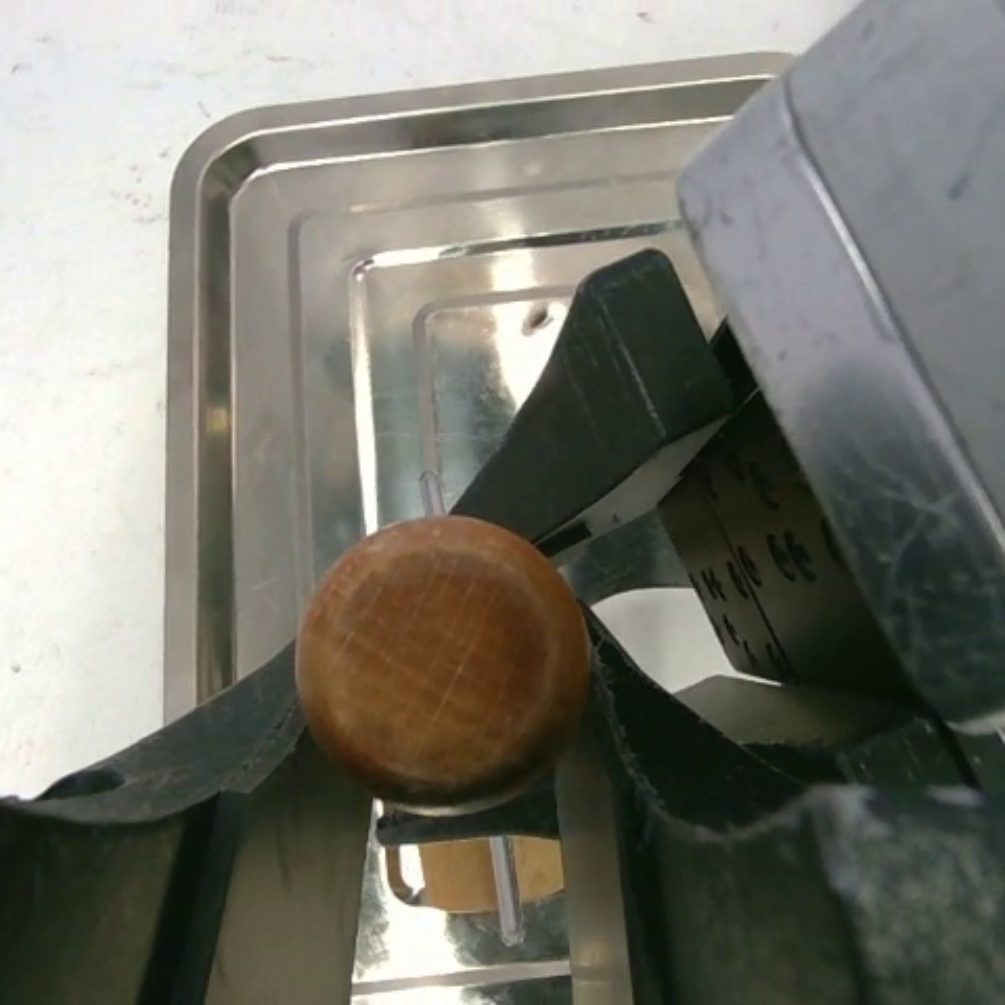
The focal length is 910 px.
quick depth q: does the metal tray at (398, 220) need to go farther from the cam or closer to the cam to get to the brown wooden knob handle? closer
Quick one: the brown wooden knob handle wider than 0.012 meters? Yes.
As seen in the frame, should the metal tray at (398, 220) be carried up or down to reach the brown wooden knob handle? down
